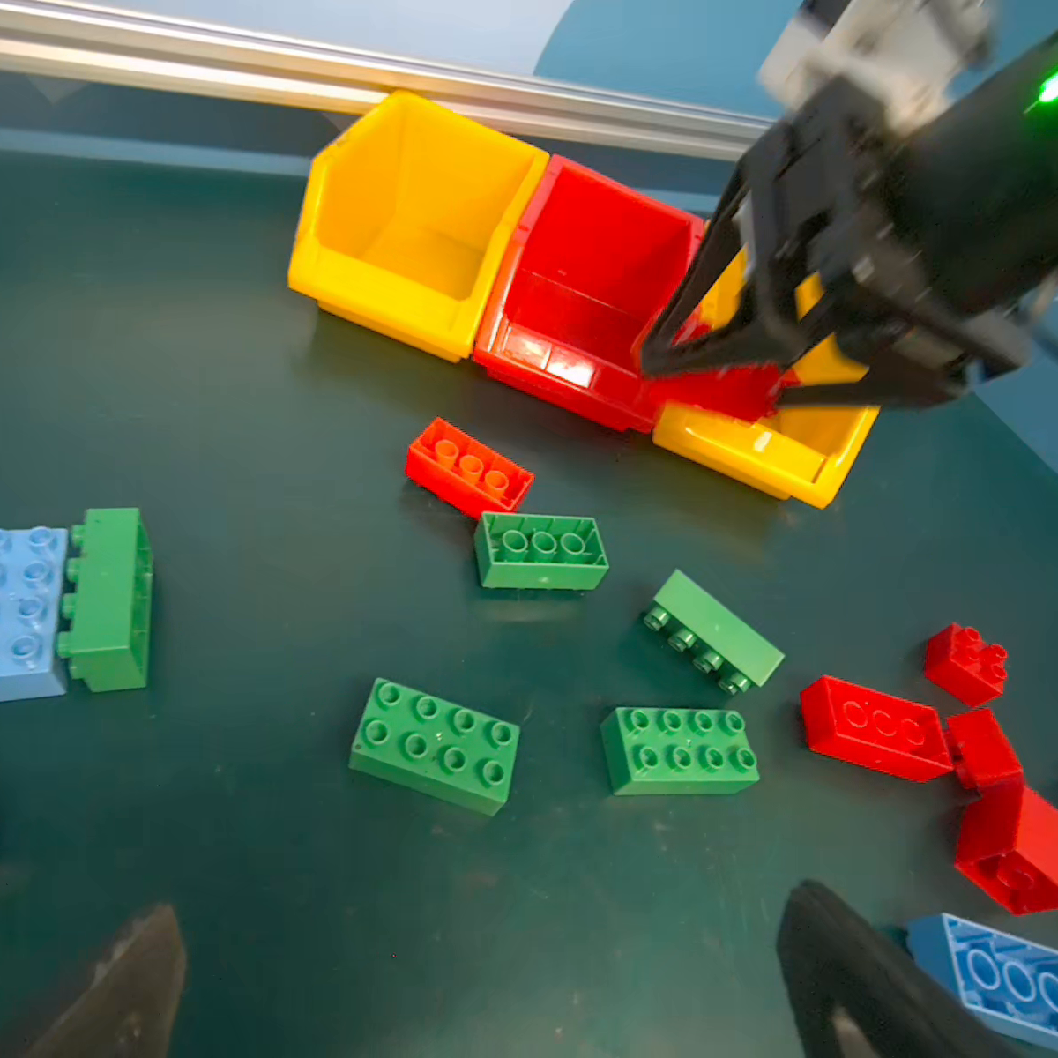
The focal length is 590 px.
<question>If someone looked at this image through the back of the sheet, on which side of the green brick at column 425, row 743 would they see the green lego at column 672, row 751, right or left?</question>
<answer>left</answer>
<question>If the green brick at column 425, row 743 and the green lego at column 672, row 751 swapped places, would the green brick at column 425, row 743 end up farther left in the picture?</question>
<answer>no</answer>
